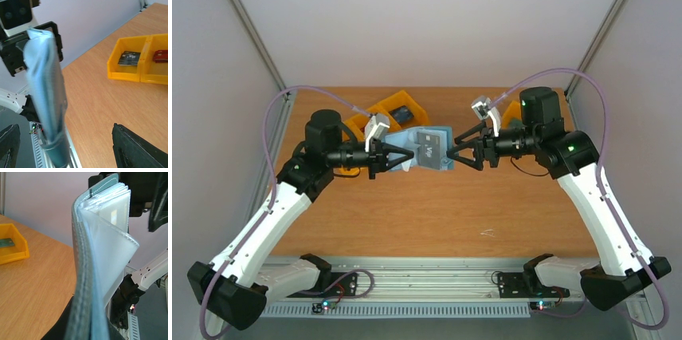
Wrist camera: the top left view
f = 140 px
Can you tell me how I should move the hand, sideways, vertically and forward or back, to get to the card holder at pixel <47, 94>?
11 millimetres left, 30 millimetres up and 0 millimetres back
